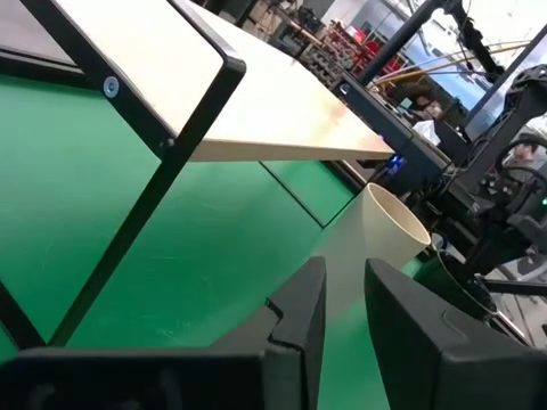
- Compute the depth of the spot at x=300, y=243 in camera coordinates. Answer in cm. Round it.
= 43
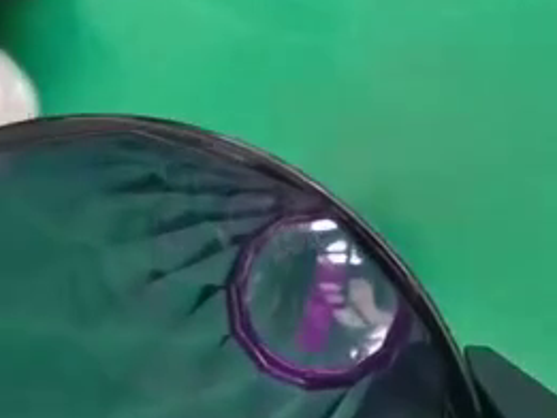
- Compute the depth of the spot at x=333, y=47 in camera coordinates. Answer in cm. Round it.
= 28
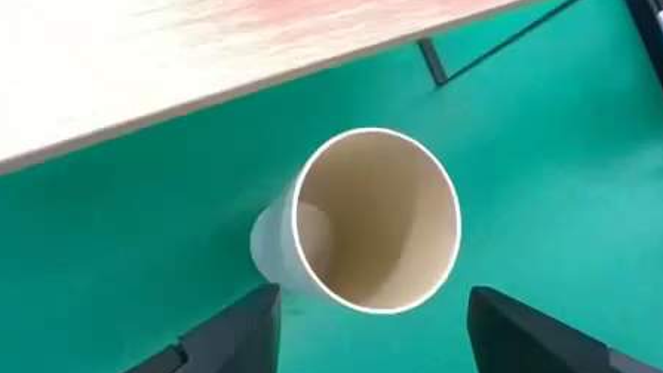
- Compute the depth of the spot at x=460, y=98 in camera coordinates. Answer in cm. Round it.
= 44
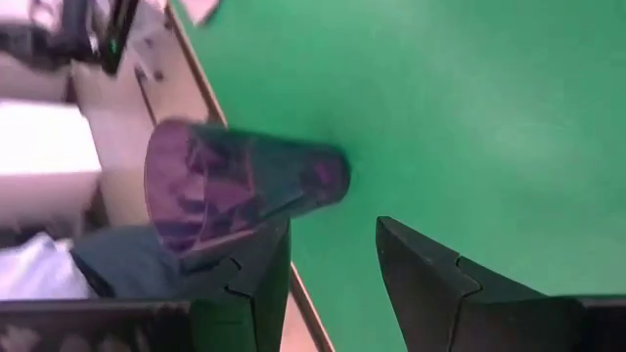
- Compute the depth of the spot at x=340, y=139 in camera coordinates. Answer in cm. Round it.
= 31
